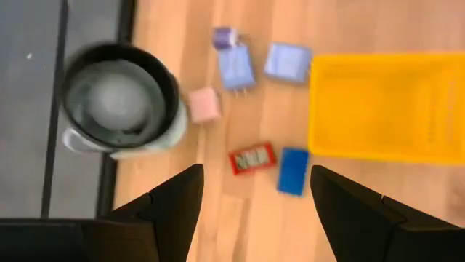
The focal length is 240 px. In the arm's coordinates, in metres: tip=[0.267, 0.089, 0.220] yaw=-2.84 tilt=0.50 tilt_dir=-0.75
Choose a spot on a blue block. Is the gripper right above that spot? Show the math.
Blue block: at (294, 171)
Going straight down, the gripper lands at: (285, 160)
Gap right in the image ~ 0.011 m
Gap up in the image ~ -0.015 m
Image right, in the arm's axes = (cos(yaw), sin(yaw)) = (cos(-2.84), sin(-2.84)) = (-0.955, -0.297)
Image up, in the arm's axes = (-sin(yaw), cos(yaw)) = (0.297, -0.955)
Move = gap right * image right + gap up * image up = 0.011 * (-0.955, -0.297) + (-0.015) * (0.297, -0.955) = (-0.015, 0.011) m
New position = tip + move = (0.267, 0.089) + (-0.015, 0.011) = (0.252, 0.100) m
Distance to move = sqrt((-0.015)**2 + 0.011**2) = 0.019 m
Lined up (within 0.02 m)? 0.019 < 0.02, so yes
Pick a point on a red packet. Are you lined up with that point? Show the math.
Red packet: at (251, 158)
Going straight down, the gripper lands at: (285, 160)
Gap right in the image ~ -0.048 m
Gap up in the image ~ 0.003 m
Image right, in the arm's axes = (cos(yaw), sin(yaw)) = (cos(-2.84), sin(-2.84)) = (-0.955, -0.297)
Image up, in the arm's axes = (-sin(yaw), cos(yaw)) = (0.297, -0.955)
Move = gap right * image right + gap up * image up = -0.048 * (-0.955, -0.297) + 0.003 * (0.297, -0.955) = (0.047, 0.011) m
New position = tip + move = (0.267, 0.089) + (0.047, 0.011) = (0.314, 0.100) m
Distance to move = sqrt(0.047**2 + 0.011**2) = 0.048 m
Lined up (within 0.02 m)? 0.048 >= 0.02, so no
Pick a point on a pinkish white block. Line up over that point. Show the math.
Pinkish white block: at (204, 104)
Going straight down, the gripper lands at: (285, 160)
Gap right in the image ~ -0.113 m
Gap up in the image ~ 0.080 m
Image right, in the arm's axes = (cos(yaw), sin(yaw)) = (cos(-2.84), sin(-2.84)) = (-0.955, -0.297)
Image up, in the arm's axes = (-sin(yaw), cos(yaw)) = (0.297, -0.955)
Move = gap right * image right + gap up * image up = -0.113 * (-0.955, -0.297) + 0.080 * (0.297, -0.955) = (0.132, -0.043) m
New position = tip + move = (0.267, 0.089) + (0.132, -0.043) = (0.399, 0.046) m
Distance to move = sqrt(0.132**2 + (-0.043)**2) = 0.139 m
Lined up before the move (within 0.02 m)? 0.139 >= 0.02, so no
